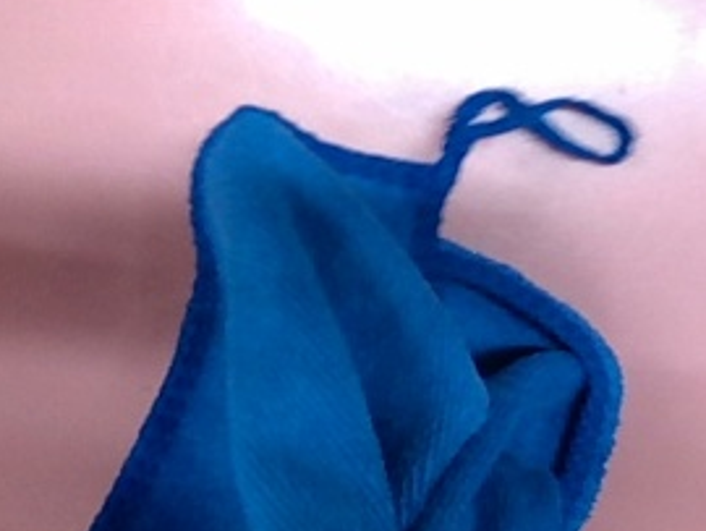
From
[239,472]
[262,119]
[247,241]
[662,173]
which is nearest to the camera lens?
[239,472]

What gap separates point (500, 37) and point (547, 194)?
1.32 inches

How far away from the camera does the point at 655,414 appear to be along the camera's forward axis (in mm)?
217

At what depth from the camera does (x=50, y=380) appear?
0.22 metres

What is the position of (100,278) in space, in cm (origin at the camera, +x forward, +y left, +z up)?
(21.4, 5.1, -0.3)

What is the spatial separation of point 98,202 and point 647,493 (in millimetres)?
134

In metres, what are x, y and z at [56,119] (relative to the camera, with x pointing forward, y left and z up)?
(0.210, 0.059, 0.029)

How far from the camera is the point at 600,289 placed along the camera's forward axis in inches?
8.40

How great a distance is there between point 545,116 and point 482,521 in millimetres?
87

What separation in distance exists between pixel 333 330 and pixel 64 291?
0.08 metres

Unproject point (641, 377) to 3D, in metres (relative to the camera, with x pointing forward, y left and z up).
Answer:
(0.216, -0.063, -0.025)

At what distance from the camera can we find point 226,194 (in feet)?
0.55

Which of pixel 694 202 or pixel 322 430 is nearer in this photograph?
pixel 322 430

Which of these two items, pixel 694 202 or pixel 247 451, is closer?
pixel 247 451

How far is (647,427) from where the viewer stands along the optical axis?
0.715 ft

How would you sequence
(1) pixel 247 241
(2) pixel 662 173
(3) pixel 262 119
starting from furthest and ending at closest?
(2) pixel 662 173 → (3) pixel 262 119 → (1) pixel 247 241

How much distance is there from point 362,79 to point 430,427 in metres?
0.08

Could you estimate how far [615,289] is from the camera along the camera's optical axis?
0.700 feet

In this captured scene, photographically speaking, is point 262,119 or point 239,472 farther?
point 262,119

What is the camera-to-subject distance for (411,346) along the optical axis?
0.538 ft

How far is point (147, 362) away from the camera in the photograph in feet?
0.71

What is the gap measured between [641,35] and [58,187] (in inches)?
4.84

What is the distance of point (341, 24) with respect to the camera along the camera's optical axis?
0.676ft
